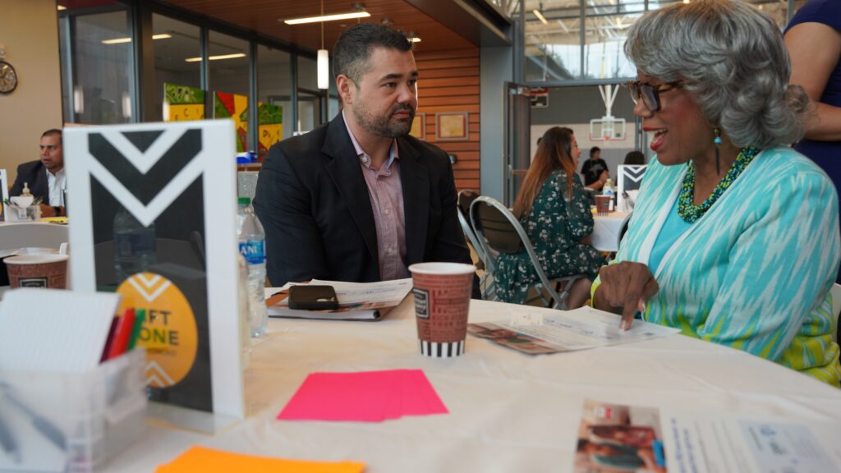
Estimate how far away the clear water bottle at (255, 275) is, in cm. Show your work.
Edges: (249, 197), (257, 337)
True size ≈ 24.9 cm
Apparent size = √((257 - 249)² + (337 - 197)²) = 140 px
Focal length ≈ 670 px
Distance from the camera = focal length × true size / apparent size = 670 × 24.9 / 140 = 119.2 cm
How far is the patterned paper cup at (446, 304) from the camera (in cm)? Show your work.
Edges: (441, 262), (441, 357)
True size ≈ 14.2 cm
Apparent size = 357 - 262 = 95 px
Distance from the camera = focal length × true size / apparent size = 670 × 14.2 / 95 = 100.1 cm
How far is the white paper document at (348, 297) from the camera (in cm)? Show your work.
Edges: (266, 299), (405, 297)
True size ≈ 28.8 cm
Apparent size = √((405 - 266)² + (299 - 297)²) = 139 px
Distance from the camera = focal length × true size / apparent size = 670 × 28.8 / 139 = 138.8 cm
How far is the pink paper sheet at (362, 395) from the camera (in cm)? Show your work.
Edges: (277, 415), (447, 408)
True size ≈ 21.3 cm
Apparent size = √((447 - 277)² + (415 - 408)²) = 170 px
Distance from the camera = focal length × true size / apparent size = 670 × 21.3 / 170 = 83.9 cm
